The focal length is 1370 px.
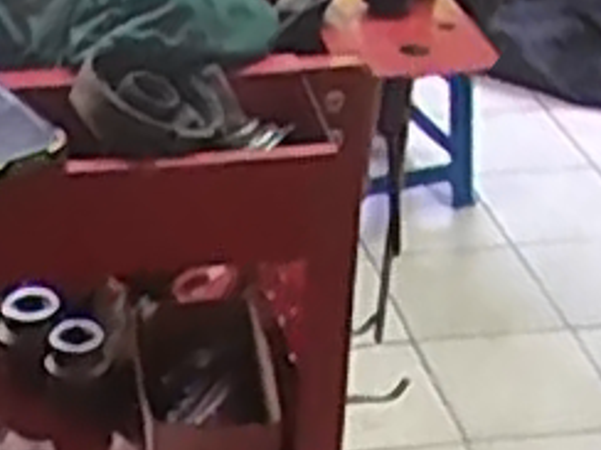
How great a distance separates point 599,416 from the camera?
59.87 inches

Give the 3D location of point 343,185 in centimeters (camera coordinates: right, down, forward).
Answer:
(2.1, -1.9, 69.1)

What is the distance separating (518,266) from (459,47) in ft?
3.513

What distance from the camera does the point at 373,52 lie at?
70.6cm

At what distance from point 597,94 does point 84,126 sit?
154.2cm

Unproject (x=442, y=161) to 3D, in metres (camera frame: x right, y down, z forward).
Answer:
(0.179, -0.080, 1.801)

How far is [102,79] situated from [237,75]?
3.11 inches

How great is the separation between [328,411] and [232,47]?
235 millimetres

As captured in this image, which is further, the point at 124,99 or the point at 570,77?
the point at 570,77

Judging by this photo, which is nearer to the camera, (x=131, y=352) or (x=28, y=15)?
(x=28, y=15)

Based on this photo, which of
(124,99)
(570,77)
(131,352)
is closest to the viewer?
(124,99)

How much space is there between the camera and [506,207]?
72.25 inches

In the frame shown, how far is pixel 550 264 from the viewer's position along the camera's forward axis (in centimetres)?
183.0

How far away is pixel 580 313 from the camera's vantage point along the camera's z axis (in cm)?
183.3

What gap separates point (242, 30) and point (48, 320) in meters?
0.381

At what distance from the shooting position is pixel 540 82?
2041mm

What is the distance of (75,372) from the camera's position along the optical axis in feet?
3.091

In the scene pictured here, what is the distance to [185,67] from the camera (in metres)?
0.625

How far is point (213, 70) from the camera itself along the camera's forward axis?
0.638m

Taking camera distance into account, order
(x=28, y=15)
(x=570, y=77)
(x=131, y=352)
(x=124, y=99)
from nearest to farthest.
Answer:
1. (x=124, y=99)
2. (x=28, y=15)
3. (x=131, y=352)
4. (x=570, y=77)

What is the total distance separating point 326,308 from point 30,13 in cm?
21.9

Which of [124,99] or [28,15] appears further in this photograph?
[28,15]

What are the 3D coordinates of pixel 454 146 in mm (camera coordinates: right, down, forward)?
(193, -98, 1791)
